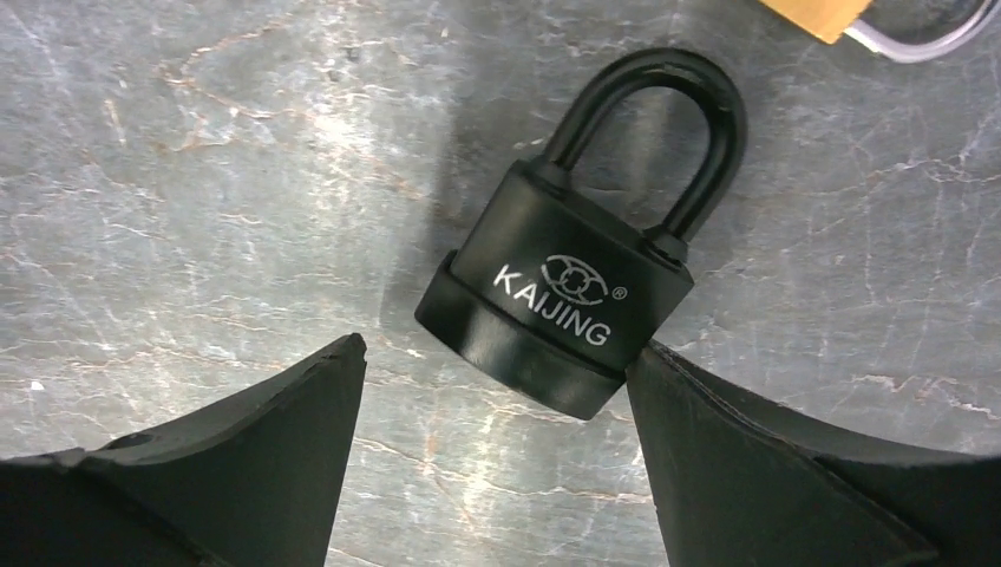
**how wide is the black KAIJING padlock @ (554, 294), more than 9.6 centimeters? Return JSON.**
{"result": false}

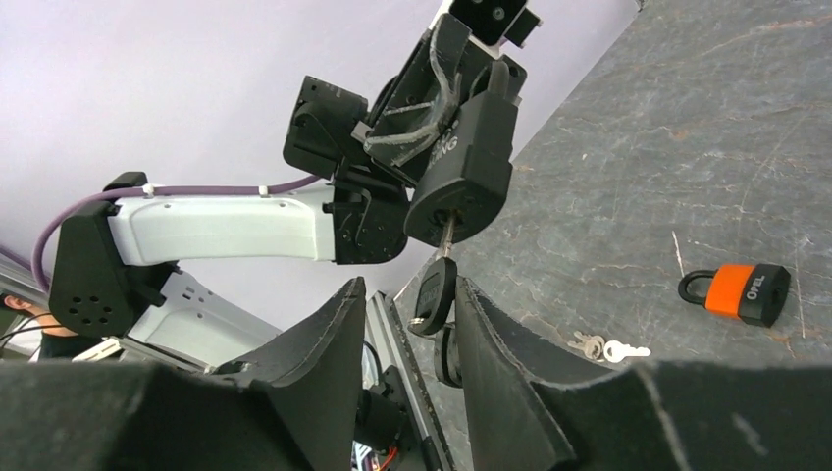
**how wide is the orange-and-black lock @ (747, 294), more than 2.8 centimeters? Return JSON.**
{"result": true}

